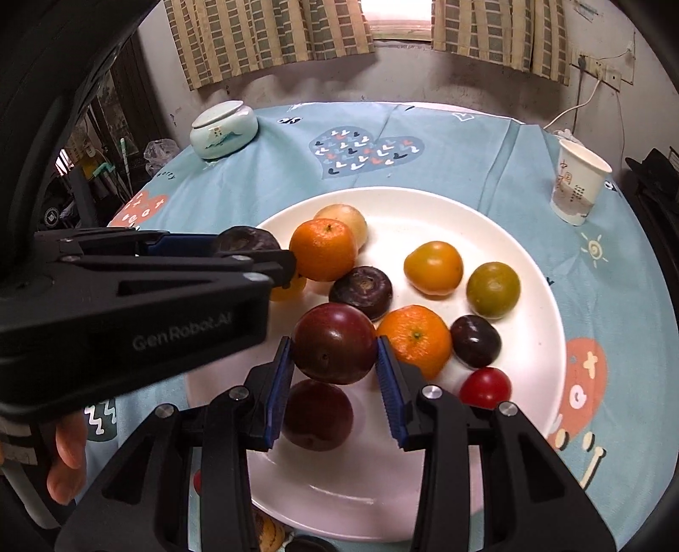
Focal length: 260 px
Guess how far the point at (363, 499) is from the lens. Answer: approx. 0.106 metres
Range to the point at (384, 82)? Answer: approx. 0.760 metres
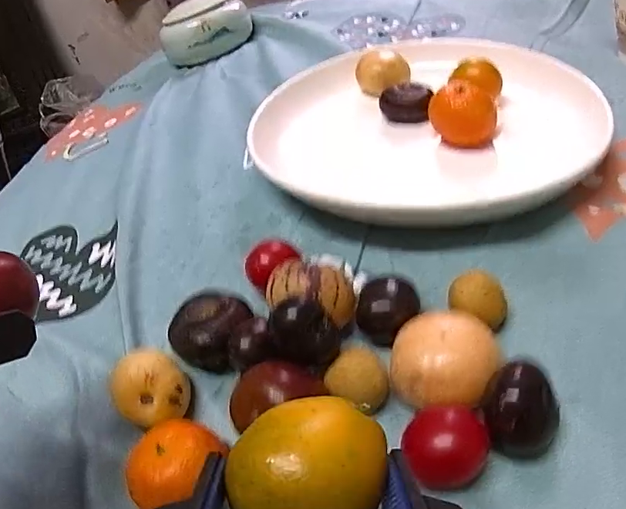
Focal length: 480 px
Guess how far the point at (234, 82) is from the lens. Answer: approx. 0.527 metres
Range to the point at (316, 131)? Answer: approx. 0.368 metres
